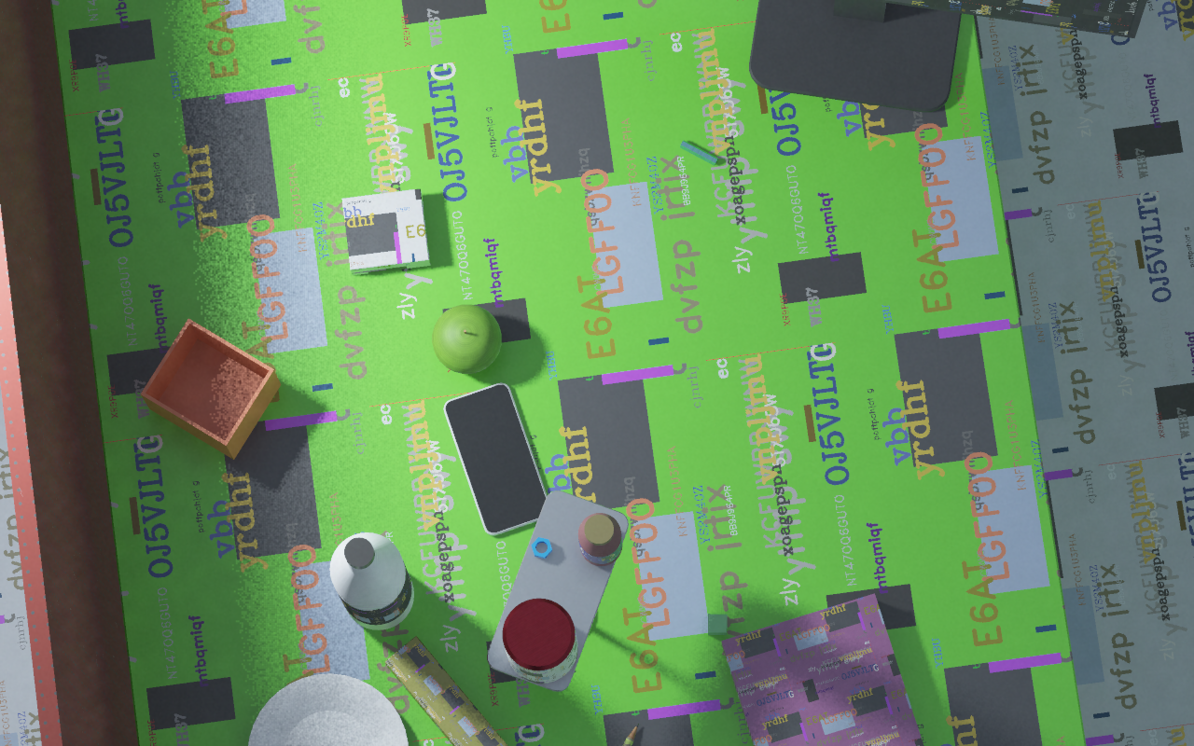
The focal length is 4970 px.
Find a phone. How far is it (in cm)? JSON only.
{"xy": [496, 458], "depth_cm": 531.6}
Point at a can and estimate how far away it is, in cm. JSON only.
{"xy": [540, 641], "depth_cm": 502.3}
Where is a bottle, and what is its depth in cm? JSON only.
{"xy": [372, 581], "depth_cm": 507.4}
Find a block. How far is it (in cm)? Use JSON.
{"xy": [716, 624], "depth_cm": 526.5}
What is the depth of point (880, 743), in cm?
523.2
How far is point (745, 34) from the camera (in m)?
5.41
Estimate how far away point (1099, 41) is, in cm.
635.5
